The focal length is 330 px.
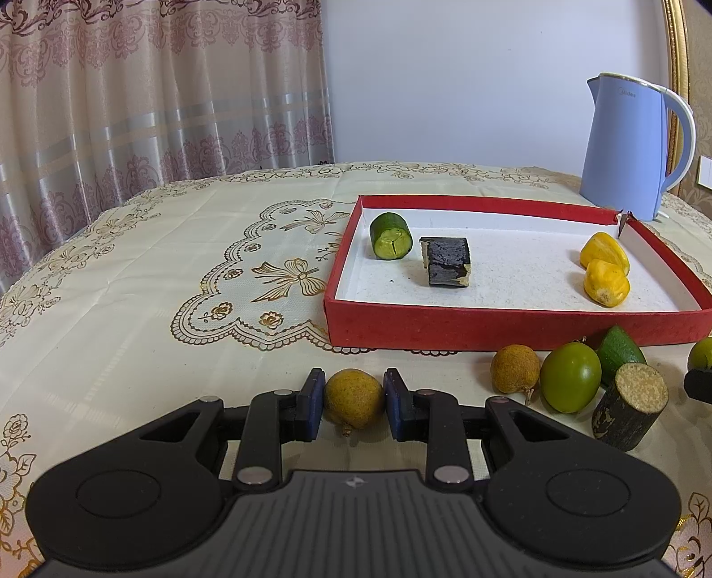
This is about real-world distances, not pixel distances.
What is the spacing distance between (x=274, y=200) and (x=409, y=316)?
1.110ft

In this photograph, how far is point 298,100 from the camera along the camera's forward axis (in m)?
1.133

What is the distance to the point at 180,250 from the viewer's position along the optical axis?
0.332 meters

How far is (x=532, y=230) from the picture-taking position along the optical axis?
320mm

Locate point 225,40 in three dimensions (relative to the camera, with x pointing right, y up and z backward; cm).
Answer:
(-38.6, 74.0, -73.6)

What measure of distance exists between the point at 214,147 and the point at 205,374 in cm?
89.3

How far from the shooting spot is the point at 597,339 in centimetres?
16.4

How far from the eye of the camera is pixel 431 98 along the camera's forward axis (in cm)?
105.0

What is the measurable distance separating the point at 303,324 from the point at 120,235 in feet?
1.241

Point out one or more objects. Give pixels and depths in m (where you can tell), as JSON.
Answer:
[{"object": "avocado", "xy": [621, 353], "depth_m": 0.140}, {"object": "small yellow-brown round fruit", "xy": [353, 398], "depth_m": 0.128}, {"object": "red tray", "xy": [491, 330], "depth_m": 0.173}, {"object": "blue electric kettle", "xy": [630, 147]}, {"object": "green tomato", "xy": [571, 377], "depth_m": 0.132}, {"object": "brown fruit", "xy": [515, 368], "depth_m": 0.150}]

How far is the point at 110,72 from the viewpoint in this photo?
1.771 ft

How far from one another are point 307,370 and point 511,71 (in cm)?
118.3

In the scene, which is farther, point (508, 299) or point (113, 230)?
point (113, 230)

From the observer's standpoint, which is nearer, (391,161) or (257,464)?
(257,464)

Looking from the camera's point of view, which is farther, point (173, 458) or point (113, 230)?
point (113, 230)

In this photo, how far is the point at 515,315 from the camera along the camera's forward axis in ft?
0.539

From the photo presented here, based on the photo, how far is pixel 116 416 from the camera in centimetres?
14.9

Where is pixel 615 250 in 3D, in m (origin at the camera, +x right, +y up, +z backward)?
(0.229, 0.035, -0.229)
